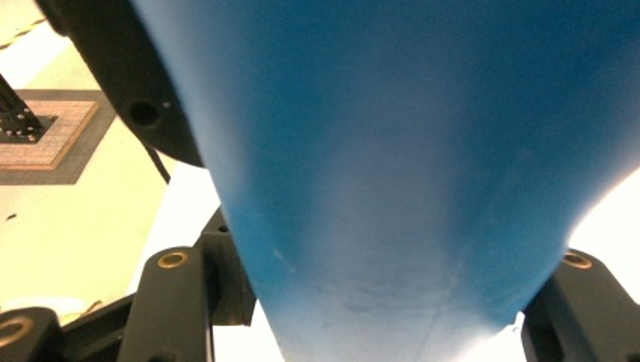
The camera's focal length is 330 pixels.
(1) How far away does the spot at <21, 138> sit from the point where this was shot? Roughly is fine. Say it as you would aloud.
Solution: Fifty-two inches.
(2) What's the distance to the spot at <234, 338> from the camera position? Roughly is fine. Say it as you would aloud.
Solution: Nine inches.
(3) Depth of the spot at <95, 118> from the viewer? Roughly is fine. Say it as you would aloud.
Solution: Fifty-seven inches.
(4) what depth is the spot at <80, 287> at
Roughly is fine. Say it as you would aloud.
Solution: Thirty-eight inches.
(5) As seen in the photo, which lies farther from the camera: the spot at <527, 309> or the spot at <450, 187>?
Solution: The spot at <527, 309>.
